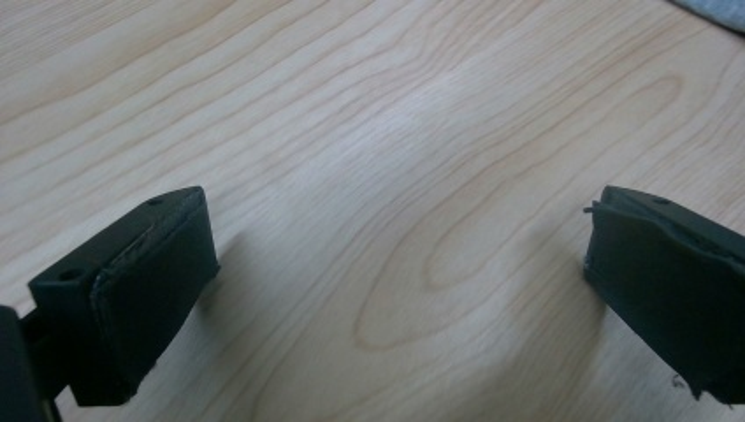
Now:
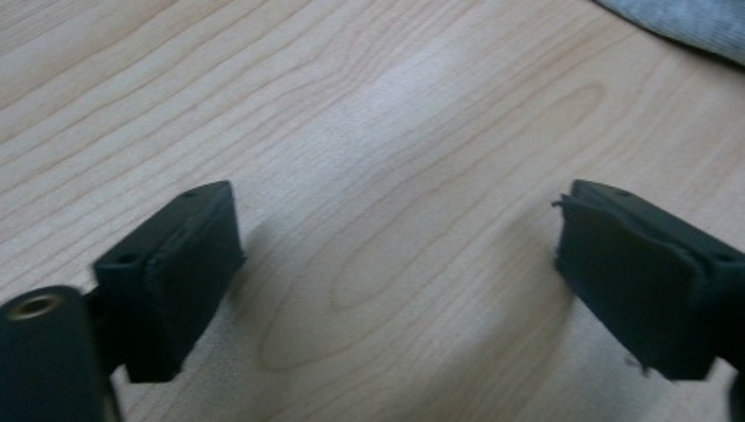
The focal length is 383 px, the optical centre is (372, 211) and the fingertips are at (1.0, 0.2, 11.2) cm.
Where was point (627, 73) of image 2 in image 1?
[704, 66]
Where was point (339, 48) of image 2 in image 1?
[417, 36]
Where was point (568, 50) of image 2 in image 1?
[643, 43]
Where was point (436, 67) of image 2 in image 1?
[512, 57]
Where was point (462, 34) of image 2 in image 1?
[537, 26]
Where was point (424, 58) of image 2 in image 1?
[500, 49]
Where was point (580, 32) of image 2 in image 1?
[654, 26]
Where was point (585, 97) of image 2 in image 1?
[665, 87]
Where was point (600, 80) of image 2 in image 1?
[678, 71]
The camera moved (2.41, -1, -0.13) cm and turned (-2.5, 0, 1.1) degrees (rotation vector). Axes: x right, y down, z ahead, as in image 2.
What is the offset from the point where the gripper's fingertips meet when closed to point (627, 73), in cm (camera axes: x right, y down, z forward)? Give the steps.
Match in image 1: (704, 66)
Lens distortion: small
Corrected for the turn = (704, 66) rotated by (2.5, 0, -1.1) degrees = (707, 40)
Disparity in x = 707 - 627 = 80 px
Pixels from centre = 707 - 372 = 335 px
Depth = (focal length * move right - pixels from centre * move ahead) / disparity = (383 * 2.41 - 335 * (-0.13)) / 80 = (923.03 - (-43.55)) / 80 = 966.58 / 80 = 12.1 cm
Right of the camera = (x - centre x) * depth / focal length = (627 - 372) * 12.1 / 383 = 8.1 cm
Down from the camera = (y - centre y) * depth / focal length = (73 - 211) * 12.1 / 383 = -4.4 cm
From the fingertips = (right, down, depth) - fingertips = (8.1, -4.4, 12.1) - (1.0, 0.2, 11.2) = (7.1, -4.6, 0.9) cm
Between the fingers? no
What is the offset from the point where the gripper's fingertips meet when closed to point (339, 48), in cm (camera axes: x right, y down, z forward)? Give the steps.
Match in image 1: (417, 36)
Lens distortion: small
Corrected for the turn = (417, 36) rotated by (2.5, 0, -1.1) degrees = (414, 15)
Disparity in x = 414 - 339 = 75 px
Pixels from centre = 414 - 372 = 42 px
Depth = (focal length * move right - pixels from centre * move ahead) / disparity = (383 * 2.41 - 42 * (-0.13)) / 75 = (923.03 - (-5.46)) / 75 = 928.49 / 75 = 12.4 cm
Right of the camera = (x - centre x) * depth / focal length = (339 - 372) * 12.4 / 383 = -1.1 cm
Down from the camera = (y - centre y) * depth / focal length = (48 - 211) * 12.4 / 383 = -5.3 cm
From the fingertips = (right, down, depth) - fingertips = (-1.1, -5.3, 12.4) - (1.0, 0.2, 11.2) = (-2.1, -5.5, 1.2) cm
Between the fingers? no
